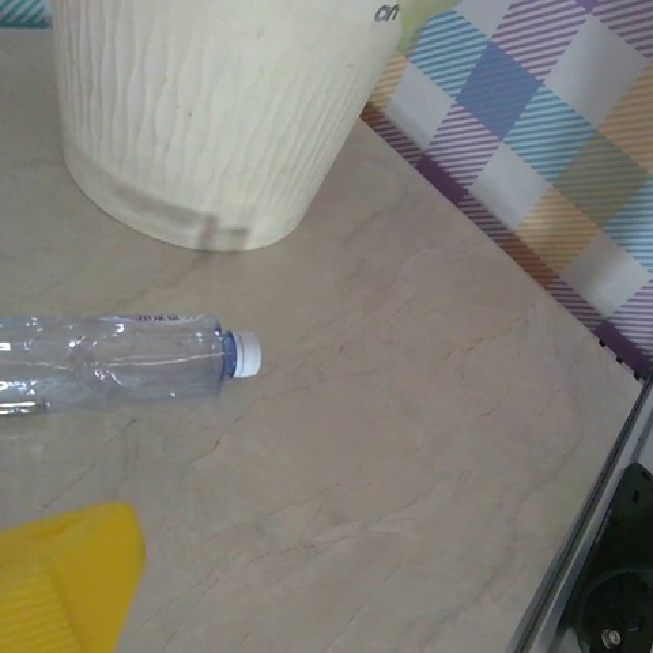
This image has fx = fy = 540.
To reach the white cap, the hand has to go left.
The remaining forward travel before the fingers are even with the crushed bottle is 20.6 centimeters.
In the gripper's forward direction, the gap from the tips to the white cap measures 25.4 centimeters.
